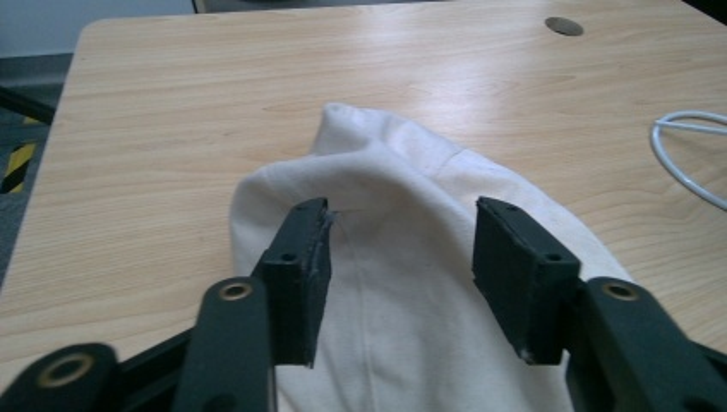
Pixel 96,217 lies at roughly 239 mm from the camera.
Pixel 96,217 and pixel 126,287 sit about 60 mm from each other.
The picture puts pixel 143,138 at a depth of 286 mm.
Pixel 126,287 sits 212 mm from the camera.
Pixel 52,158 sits 266 mm from the camera.
